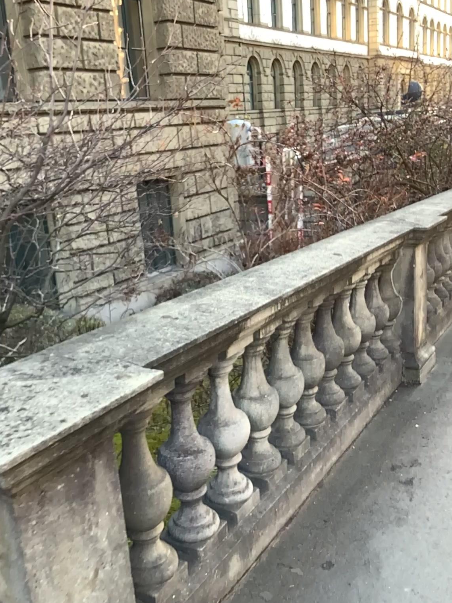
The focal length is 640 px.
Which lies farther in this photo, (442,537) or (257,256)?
(257,256)

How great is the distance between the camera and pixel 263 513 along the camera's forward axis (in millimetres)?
2583

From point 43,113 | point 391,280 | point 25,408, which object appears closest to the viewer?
point 25,408

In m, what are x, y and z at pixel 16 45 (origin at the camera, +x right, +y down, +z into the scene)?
(-0.68, -0.83, 2.06)

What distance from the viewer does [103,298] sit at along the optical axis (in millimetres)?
2435

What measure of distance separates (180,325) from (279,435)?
3.40 feet

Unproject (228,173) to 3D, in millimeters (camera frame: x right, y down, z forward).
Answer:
(12, -677, 3361)

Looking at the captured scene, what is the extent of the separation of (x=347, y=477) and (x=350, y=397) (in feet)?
1.77

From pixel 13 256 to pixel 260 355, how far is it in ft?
3.49

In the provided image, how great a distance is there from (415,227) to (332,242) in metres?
0.87

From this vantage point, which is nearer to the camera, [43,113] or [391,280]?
[43,113]

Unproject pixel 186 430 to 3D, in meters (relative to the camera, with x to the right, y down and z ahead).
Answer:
(-0.13, 0.43, 2.15)

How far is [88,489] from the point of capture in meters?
1.54

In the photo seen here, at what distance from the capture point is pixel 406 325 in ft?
13.8

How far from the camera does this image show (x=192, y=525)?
7.35 feet

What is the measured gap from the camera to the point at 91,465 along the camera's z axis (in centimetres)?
154

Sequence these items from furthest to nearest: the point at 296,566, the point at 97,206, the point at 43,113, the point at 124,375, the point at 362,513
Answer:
the point at 362,513 → the point at 296,566 → the point at 97,206 → the point at 43,113 → the point at 124,375

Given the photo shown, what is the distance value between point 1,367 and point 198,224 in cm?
164

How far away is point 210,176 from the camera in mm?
3274

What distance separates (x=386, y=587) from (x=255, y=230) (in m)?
2.45

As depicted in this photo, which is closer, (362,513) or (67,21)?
(67,21)

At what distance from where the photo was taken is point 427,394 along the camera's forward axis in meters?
4.02

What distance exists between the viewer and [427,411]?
3752mm
